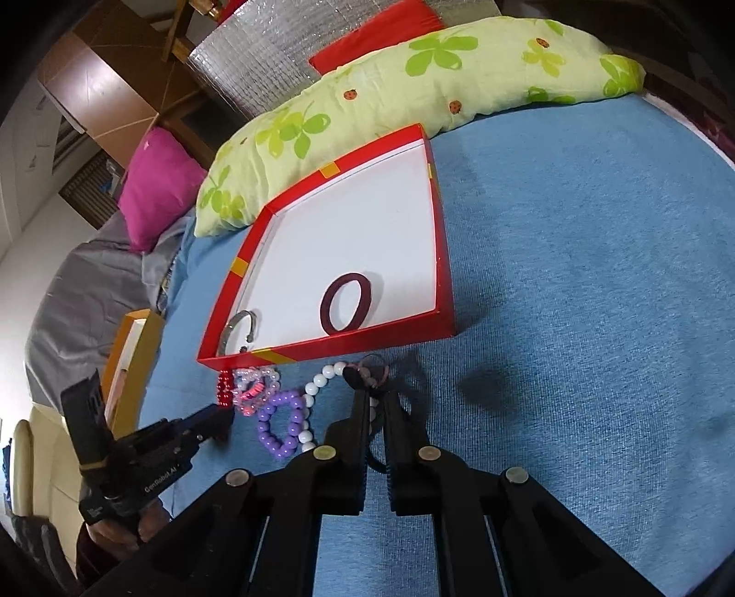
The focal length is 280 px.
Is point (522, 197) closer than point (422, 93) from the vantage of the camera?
Yes

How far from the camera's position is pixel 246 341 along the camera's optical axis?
27.4cm

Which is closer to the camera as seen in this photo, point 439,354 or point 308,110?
point 439,354

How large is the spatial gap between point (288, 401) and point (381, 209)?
19.1cm

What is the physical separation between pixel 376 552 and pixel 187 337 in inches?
16.75

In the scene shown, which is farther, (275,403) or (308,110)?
(308,110)

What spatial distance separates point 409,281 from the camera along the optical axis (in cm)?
19.7

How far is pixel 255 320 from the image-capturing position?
278mm

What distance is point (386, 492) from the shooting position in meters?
0.136

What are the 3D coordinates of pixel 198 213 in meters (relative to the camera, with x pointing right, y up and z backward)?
(-0.353, 0.225, -0.461)

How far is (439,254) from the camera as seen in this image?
6.26 inches

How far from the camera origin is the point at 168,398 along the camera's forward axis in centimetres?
34.6

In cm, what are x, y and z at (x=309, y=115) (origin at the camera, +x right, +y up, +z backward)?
(-9.1, 30.2, -32.0)

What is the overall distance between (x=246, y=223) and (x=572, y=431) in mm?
541

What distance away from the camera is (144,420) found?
0.384m

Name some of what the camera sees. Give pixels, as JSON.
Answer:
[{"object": "white bead bracelet", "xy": [310, 404]}, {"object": "black hair tie", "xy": [353, 377]}, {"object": "purple bead bracelet", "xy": [280, 425]}]

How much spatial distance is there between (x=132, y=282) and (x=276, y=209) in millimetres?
651

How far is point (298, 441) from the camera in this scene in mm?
176
